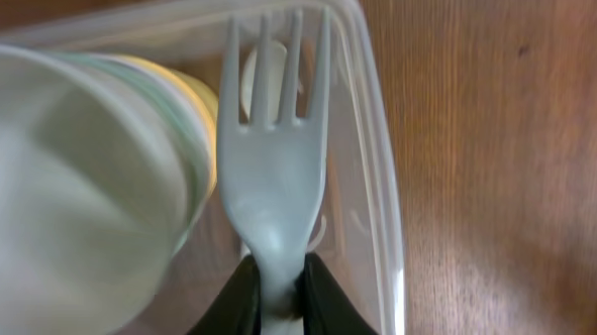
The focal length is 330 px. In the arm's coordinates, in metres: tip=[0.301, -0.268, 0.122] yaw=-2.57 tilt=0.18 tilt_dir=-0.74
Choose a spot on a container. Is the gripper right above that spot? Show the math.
Container: at (368, 262)
Where the gripper would land: (282, 270)
Gap right in the image ≈ 0.058 m
Gap up in the image ≈ -0.087 m (measured parallel to the ground, though from here the point appears above the landing spot)
Image right, in the arm's axes = (cos(yaw), sin(yaw)) = (cos(-2.57), sin(-2.57)) = (-0.841, -0.541)
Image up, in the arm's axes = (-sin(yaw), cos(yaw)) = (0.541, -0.841)
Move = gap right · image right + gap up · image up = 0.058 · (-0.841, -0.541) + (-0.087) · (0.541, -0.841) = (-0.096, 0.042) m
Goal = tip + move = (0.301, -0.268) + (-0.096, 0.042) = (0.205, -0.226) m
Length of the move = √((-0.096)² + 0.042²) = 0.105 m
Lined up (within 0.02 m)? 0.105 ≥ 0.02, so no
